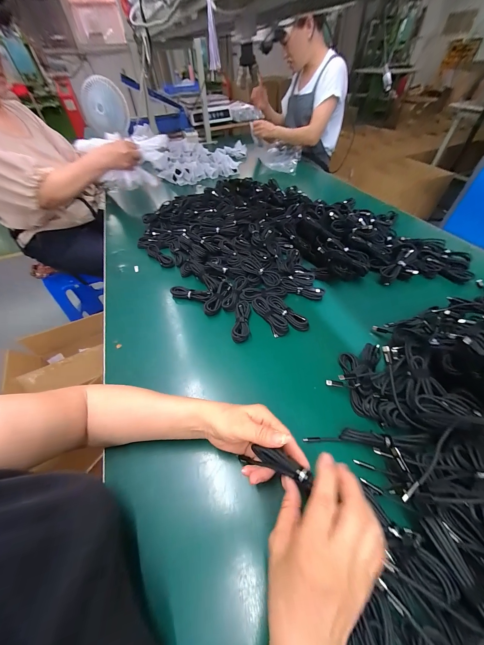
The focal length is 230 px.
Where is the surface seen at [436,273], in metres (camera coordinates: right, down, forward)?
(0.484, -0.123, 0.561)

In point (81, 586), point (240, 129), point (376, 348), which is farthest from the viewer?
point (240, 129)

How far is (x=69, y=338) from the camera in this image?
39.36 inches

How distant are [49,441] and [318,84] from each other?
158.5cm

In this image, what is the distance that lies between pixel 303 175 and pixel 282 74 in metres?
0.948

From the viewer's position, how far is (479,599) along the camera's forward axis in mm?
204

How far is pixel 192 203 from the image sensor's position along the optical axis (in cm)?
79.9

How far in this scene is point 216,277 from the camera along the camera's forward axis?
58.5 centimetres

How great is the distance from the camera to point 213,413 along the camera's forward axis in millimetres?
289

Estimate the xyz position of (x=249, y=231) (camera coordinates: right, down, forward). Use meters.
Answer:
(0.021, -0.270, 0.665)

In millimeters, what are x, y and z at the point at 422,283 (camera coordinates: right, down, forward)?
(445, -97, 555)

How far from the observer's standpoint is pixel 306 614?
16.0cm

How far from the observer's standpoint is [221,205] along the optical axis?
774mm

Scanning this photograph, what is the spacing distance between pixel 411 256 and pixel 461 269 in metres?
0.129

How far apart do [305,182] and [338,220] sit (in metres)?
0.714

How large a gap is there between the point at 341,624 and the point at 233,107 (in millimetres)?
2275

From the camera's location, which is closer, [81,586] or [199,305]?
[81,586]

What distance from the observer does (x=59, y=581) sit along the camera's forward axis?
0.173 meters

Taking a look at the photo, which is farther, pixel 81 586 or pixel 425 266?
pixel 425 266

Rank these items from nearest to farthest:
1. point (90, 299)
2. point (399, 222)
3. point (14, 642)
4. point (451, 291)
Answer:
1. point (14, 642)
2. point (451, 291)
3. point (399, 222)
4. point (90, 299)

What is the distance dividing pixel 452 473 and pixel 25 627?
1.335 ft

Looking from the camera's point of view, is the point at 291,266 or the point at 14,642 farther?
the point at 291,266

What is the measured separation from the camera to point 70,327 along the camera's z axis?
3.238 ft
